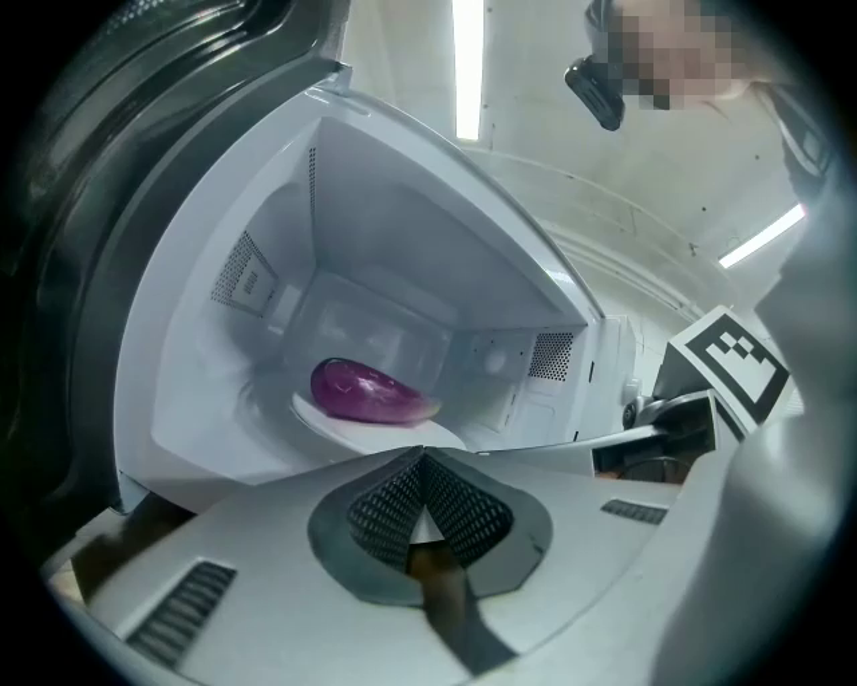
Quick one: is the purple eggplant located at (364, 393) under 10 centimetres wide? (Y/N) Y
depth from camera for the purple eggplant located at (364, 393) 14.4 centimetres or so.
